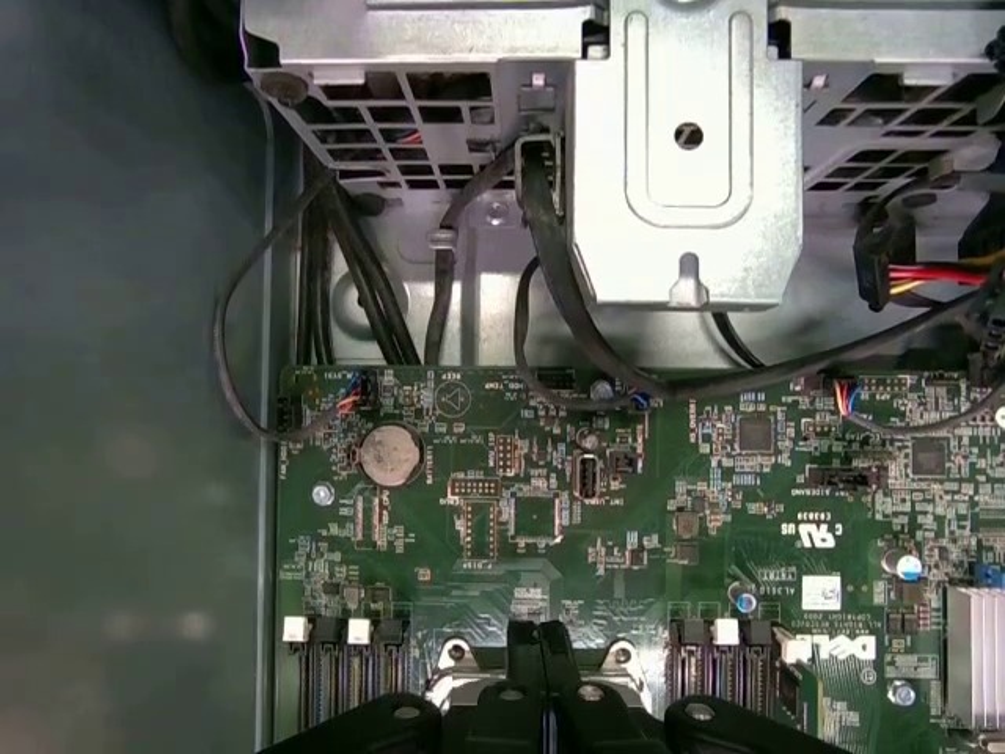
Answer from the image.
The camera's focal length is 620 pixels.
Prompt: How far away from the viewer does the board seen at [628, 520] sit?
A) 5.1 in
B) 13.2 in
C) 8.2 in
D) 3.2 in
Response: C

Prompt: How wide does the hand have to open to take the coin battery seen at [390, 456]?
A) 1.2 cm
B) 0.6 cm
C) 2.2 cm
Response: C

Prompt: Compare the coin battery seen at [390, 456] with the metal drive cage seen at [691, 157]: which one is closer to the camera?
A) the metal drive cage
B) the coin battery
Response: A

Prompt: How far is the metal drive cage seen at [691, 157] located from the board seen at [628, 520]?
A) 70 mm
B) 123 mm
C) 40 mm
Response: B

